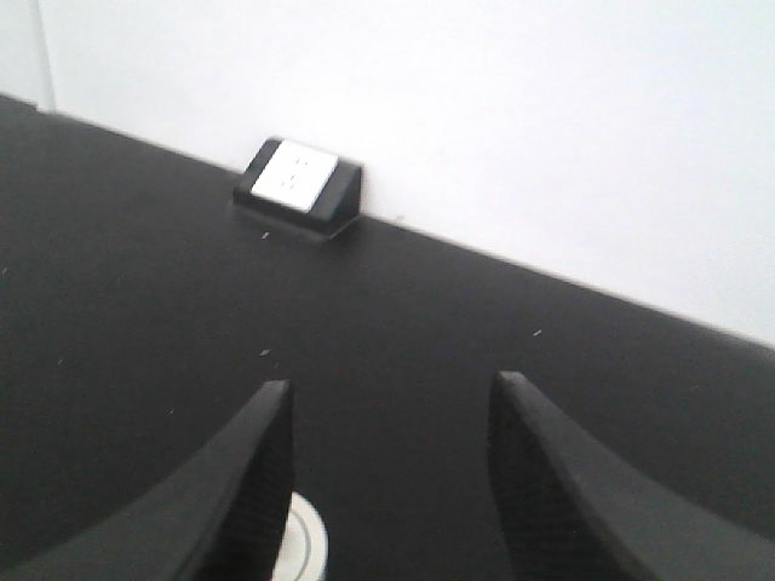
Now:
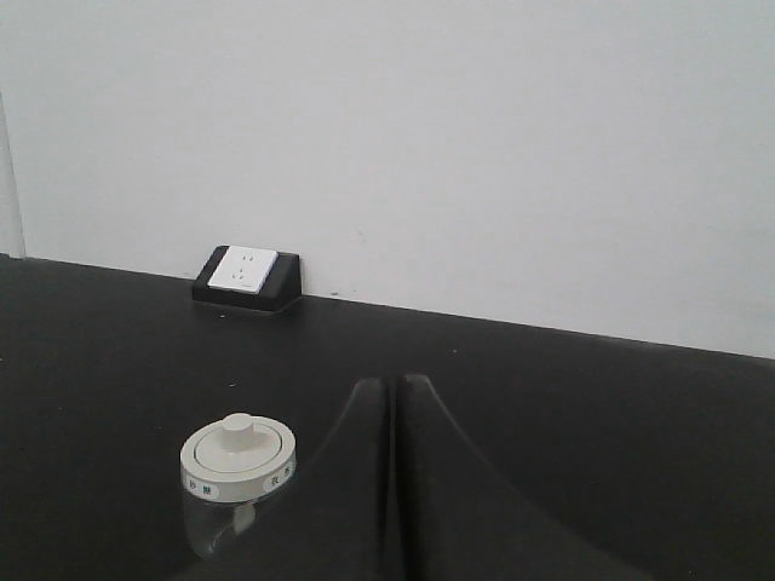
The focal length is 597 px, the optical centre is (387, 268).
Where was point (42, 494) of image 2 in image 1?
[22, 500]
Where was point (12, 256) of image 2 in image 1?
[40, 108]
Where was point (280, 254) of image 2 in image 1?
[340, 162]
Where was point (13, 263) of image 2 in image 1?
[40, 120]
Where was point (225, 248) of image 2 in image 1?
[277, 144]
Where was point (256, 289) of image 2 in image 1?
[307, 206]
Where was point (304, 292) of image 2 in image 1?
[363, 211]
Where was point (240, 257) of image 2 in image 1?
[293, 159]
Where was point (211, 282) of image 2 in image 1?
[256, 188]
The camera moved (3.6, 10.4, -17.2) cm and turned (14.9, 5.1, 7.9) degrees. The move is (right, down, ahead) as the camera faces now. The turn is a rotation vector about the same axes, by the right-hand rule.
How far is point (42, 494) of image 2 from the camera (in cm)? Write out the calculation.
Same point in image 1: (22, 500)
Lens distortion: small
Without the rotation = (22, 500) rotated by (-14.9, -5.1, -7.9) degrees = (-72, 797)
Disparity in y = 797 - 494 = 303 px
Pixels from centre = 797 - 268 = 529 px
Depth = (focal length * move down - pixels from centre * move ahead) / disparity = (597 * 10.4 - 529 * (-17.2)) / 303 = (6208.8 - (-9098.8)) / 303 = 15307.6 / 303 = 50.5 cm
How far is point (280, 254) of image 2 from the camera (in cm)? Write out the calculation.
Same point in image 1: (340, 162)
Lens distortion: small
Without the rotation = (340, 162) rotated by (-14.9, -5.1, -7.9) degrees = (283, 329)
Disparity in y = 329 - 254 = 75 px
Pixels from centre = 329 - 268 = 61 px
Depth = (focal length * move down - pixels from centre * move ahead) / disparity = (597 * 10.4 - 61 * (-17.2)) / 75 = (6208.8 - (-1049.2)) / 75 = 7258 / 75 = 96.8 cm
